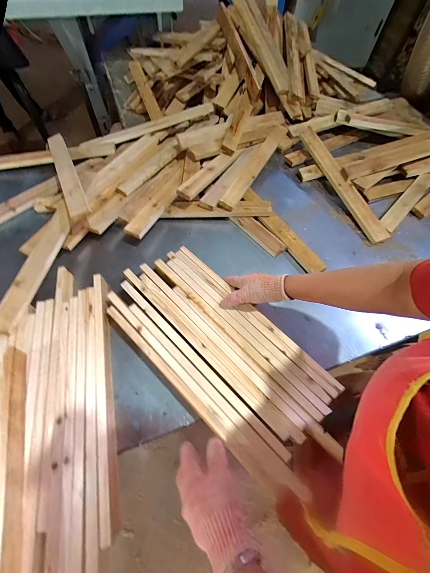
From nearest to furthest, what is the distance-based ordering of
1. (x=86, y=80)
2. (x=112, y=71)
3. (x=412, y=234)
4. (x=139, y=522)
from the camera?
(x=412, y=234)
(x=139, y=522)
(x=112, y=71)
(x=86, y=80)

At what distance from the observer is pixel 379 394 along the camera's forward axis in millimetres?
248

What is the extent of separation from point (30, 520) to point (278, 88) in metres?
1.445

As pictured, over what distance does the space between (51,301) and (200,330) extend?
36.0 centimetres

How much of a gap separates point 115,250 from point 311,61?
1.368 metres

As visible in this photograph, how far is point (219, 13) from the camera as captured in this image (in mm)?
1065

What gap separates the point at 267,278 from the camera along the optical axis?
0.527m

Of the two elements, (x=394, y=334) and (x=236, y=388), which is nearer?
(x=236, y=388)

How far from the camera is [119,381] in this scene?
0.541 meters

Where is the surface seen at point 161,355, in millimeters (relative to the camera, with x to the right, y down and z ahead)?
(-116, 148, 522)

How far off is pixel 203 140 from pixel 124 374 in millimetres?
789

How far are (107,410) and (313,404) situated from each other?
0.415 metres

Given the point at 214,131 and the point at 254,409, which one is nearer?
the point at 254,409

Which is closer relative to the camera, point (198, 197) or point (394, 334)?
point (394, 334)

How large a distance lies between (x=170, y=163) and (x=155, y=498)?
4.398ft

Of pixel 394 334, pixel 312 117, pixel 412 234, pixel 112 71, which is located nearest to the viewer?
pixel 394 334

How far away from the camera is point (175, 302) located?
0.583m

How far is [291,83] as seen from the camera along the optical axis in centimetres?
100.9

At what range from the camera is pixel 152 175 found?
803 mm

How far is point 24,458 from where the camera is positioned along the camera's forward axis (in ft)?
1.341

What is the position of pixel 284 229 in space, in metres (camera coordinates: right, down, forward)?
(0.216, -0.175, 0.749)

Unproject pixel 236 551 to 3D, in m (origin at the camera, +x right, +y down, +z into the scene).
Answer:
(0.025, 0.314, 0.287)

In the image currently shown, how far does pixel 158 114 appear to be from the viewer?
1.026 meters
